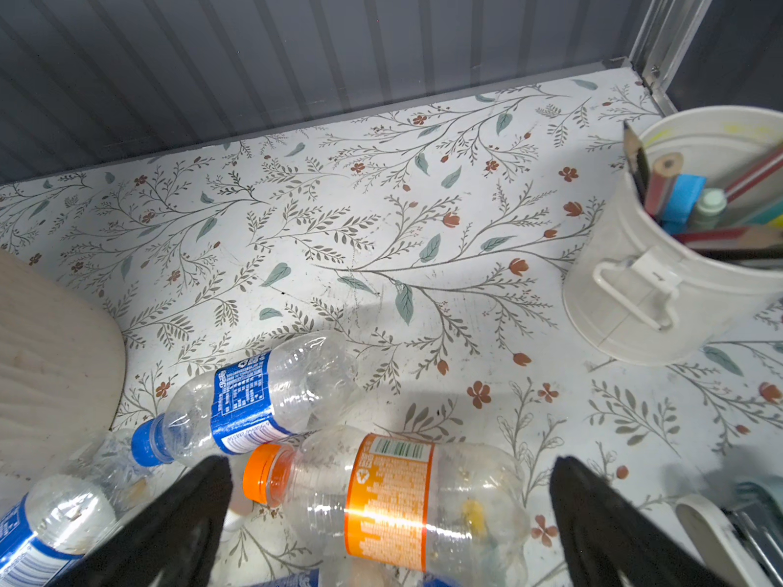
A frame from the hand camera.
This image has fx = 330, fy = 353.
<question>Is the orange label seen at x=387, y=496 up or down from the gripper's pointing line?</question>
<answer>Down</answer>
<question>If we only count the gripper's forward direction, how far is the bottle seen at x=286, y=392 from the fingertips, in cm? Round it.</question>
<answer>About 9 centimeters</answer>
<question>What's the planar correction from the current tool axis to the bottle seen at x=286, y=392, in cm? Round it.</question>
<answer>Left by 6 centimeters; down by 6 centimeters</answer>
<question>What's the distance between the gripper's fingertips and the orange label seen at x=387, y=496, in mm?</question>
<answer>About 83 millimeters</answer>
